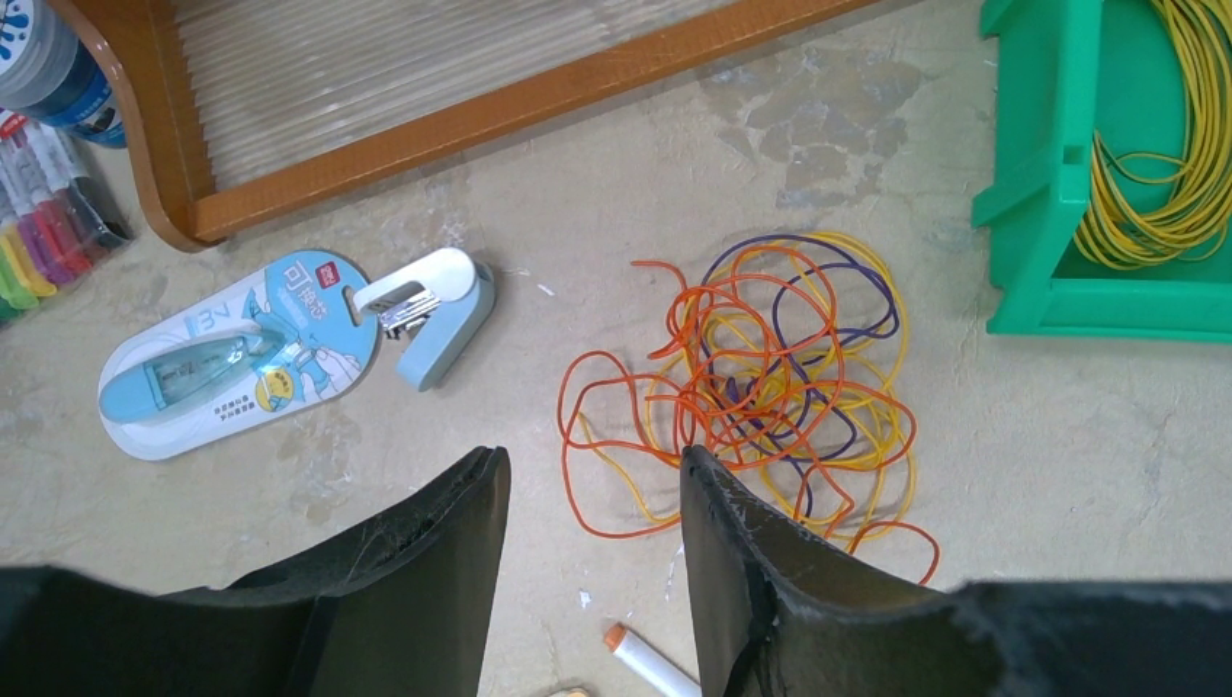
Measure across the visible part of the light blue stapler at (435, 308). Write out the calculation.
Physical size ≈ 4.6 cm
Edges: (408, 266), (462, 348)
Size in pixels = √((462 − 408)² + (348 − 266)²) = 98 px
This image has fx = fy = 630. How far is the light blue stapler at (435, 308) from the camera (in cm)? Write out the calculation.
Depth = focal length × physical size / size in pixels = 630 × 4.6 / 98 = 29.6 cm
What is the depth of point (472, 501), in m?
0.11
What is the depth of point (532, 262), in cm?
31.4
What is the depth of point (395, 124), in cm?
32.4
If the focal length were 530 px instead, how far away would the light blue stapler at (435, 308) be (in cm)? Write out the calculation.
Depth = focal length × physical size / size in pixels = 530 × 4.6 / 98 = 24.9 cm
